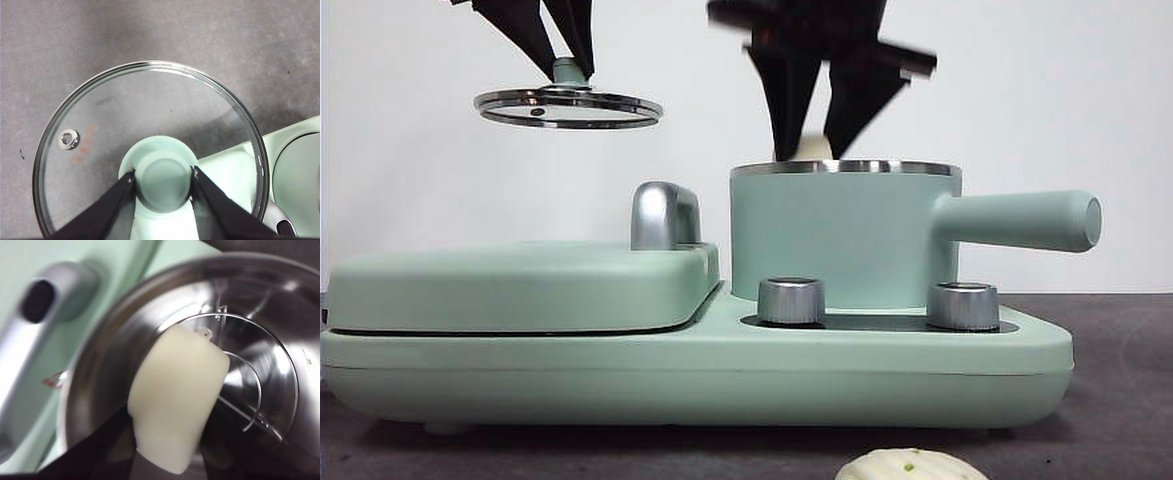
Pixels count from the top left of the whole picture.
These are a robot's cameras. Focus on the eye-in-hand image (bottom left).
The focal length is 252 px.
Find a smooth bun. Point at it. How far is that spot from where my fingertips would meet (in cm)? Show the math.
Where the fingertips would meet: at (169, 405), depth ≈ 12.3 cm
Smooth bun: at (177, 404), depth ≈ 9.2 cm
Forward = object depth - fingertip depth = 9.2 - 12.3 = -3.1 cm
Right of the fingertips ≈ 0.3 cm
Down from the fingertips ≈ -0.8 cm
Straight-line distance = √(forward² + right² + down²) = √((-3.1)² + 0.3² + (-0.8)²) = 3.2 cm
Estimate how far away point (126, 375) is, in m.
0.18
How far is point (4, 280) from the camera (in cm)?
16.8
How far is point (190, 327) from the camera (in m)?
0.17
